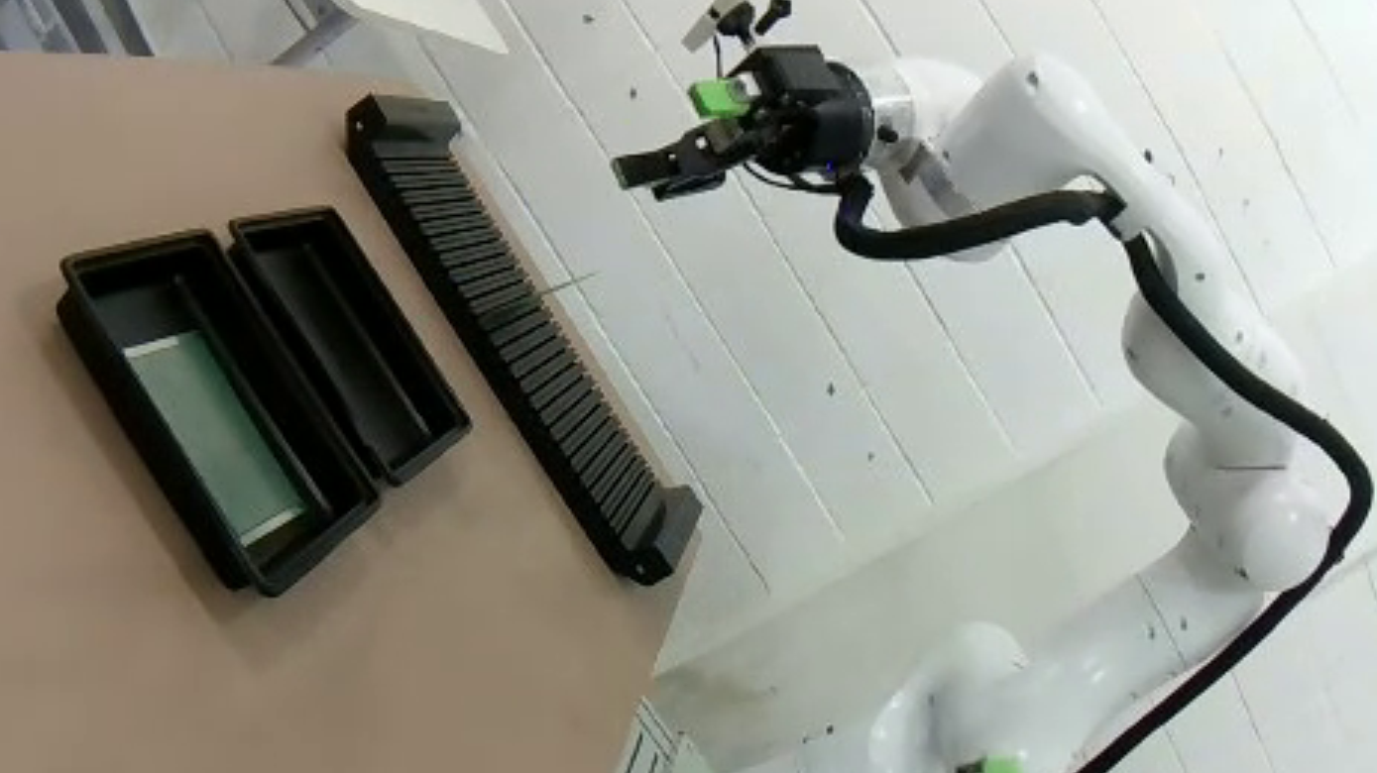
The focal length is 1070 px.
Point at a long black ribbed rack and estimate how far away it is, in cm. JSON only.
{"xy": [516, 328], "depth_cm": 91.2}
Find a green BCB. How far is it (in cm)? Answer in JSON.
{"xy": [224, 423], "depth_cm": 53.0}
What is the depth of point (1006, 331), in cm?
191.7
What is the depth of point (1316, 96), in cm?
170.6
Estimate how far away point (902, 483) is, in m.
2.018
